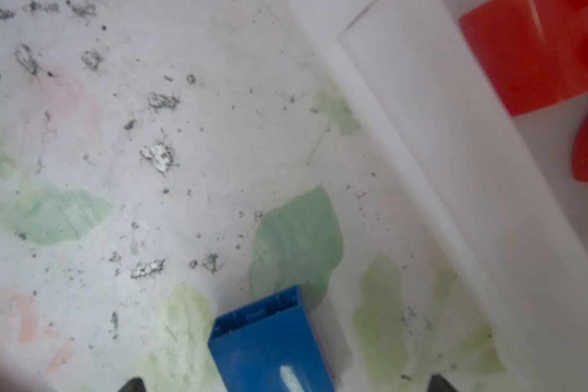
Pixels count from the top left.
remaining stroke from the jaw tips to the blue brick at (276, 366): 1.8 cm
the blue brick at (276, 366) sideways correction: 0.4 cm left
